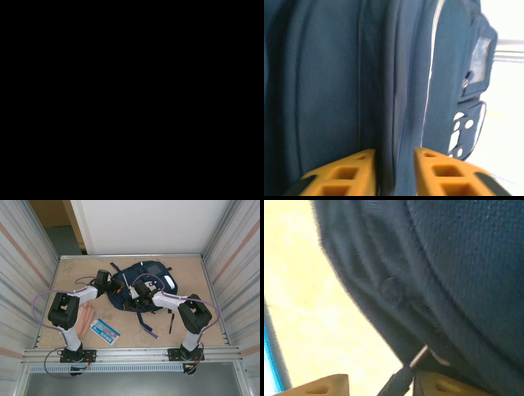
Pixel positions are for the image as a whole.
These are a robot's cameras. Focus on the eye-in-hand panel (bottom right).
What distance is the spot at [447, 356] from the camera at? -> 8.1 centimetres
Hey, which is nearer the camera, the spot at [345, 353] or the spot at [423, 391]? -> The spot at [423, 391]
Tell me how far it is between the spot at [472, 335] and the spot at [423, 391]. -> 2.4 centimetres
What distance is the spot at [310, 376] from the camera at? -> 20.8 centimetres
